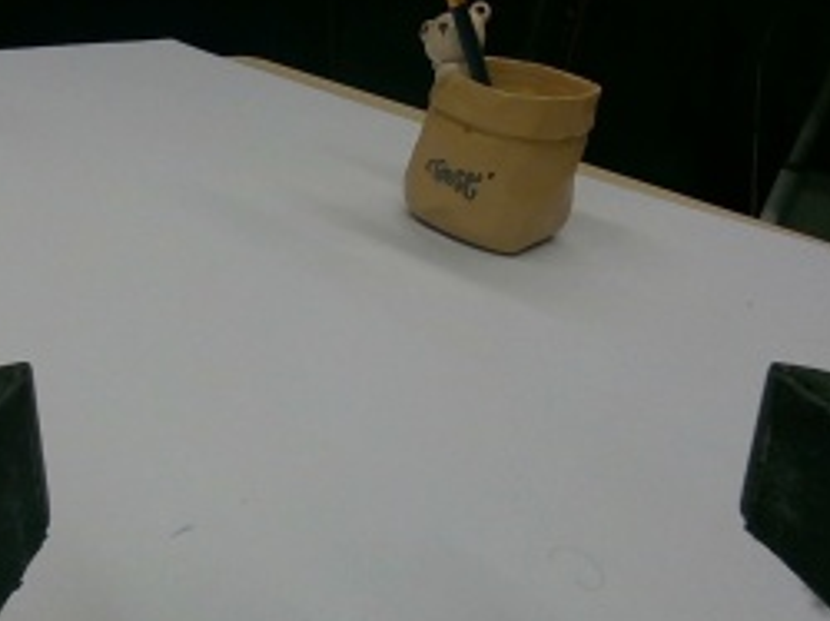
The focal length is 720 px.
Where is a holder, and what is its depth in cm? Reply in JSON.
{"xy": [502, 151], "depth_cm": 32.6}
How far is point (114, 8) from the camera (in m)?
1.389
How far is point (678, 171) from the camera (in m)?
1.885
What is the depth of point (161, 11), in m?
1.466
